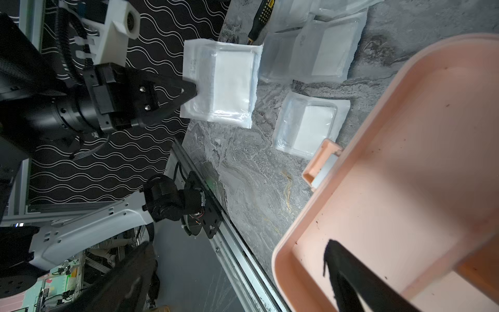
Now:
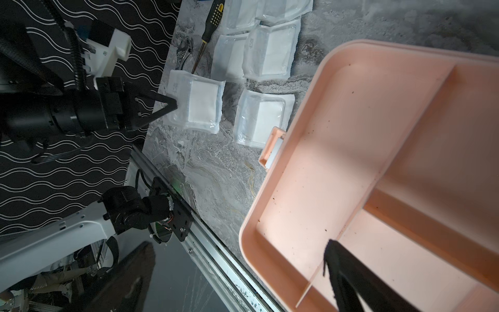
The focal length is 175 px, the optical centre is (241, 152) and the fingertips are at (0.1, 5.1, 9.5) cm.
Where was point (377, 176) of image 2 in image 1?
[480, 226]
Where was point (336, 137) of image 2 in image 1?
[414, 162]
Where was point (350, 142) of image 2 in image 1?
[436, 171]
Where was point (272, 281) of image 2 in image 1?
[301, 310]
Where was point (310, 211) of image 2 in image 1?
[366, 248]
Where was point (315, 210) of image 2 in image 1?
[373, 249]
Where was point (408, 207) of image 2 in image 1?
out of view
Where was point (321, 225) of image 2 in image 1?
[380, 270]
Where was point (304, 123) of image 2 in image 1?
[368, 139]
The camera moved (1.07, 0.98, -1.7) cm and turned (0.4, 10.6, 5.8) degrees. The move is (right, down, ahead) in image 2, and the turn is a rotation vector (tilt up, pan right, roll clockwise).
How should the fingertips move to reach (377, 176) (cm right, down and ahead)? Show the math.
Same point in image 1: (480, 226)
Lens distortion: small
With the camera's turn undone = (480, 226) rotated by (-0.4, -10.6, -5.8) degrees = (410, 195)
Disparity in x = 410 - 377 = 33 px
Pixels from centre = 410 - 241 = 169 px
Depth = (focal length * move right - pixels from centre * move ahead) / disparity = (175 * 1.07 - 169 * (-1.7)) / 33 = (187.25 - (-287.3)) / 33 = 474.55 / 33 = 14.4 cm
Right of the camera ~ 11.2 cm
Down from the camera ~ 1.8 cm
Offset = (right, down, depth) - fingertips = (11.2, 1.8, 14.4) - (0.1, 5.1, 9.5) = (11.1, -3.3, 4.9) cm
Would the fingertips close on that exact spot? no
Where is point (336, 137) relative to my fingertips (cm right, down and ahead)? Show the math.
Same point in image 1: (414, 162)
Lens distortion: small
With the camera's turn undone = (414, 162) rotated by (-0.4, -10.6, -5.8) degrees = (360, 148)
Disparity in x = 360 - 336 = 24 px
Pixels from centre = 360 - 241 = 119 px
Depth = (focal length * move right - pixels from centre * move ahead) / disparity = (175 * 1.07 - 119 * (-1.7)) / 24 = (187.25 - (-202.3)) / 24 = 389.55 / 24 = 16.2 cm
Right of the camera = (x - centre x) * depth / focal length = (336 - 241) * 16.2 / 175 = 8.8 cm
Down from the camera = (y - centre y) * depth / focal length = (137 - 152) * 16.2 / 175 = -1.4 cm
Offset = (right, down, depth) - fingertips = (8.8, -1.4, 16.2) - (0.1, 5.1, 9.5) = (8.7, -6.5, 6.7) cm
Would the fingertips close on that exact spot? no
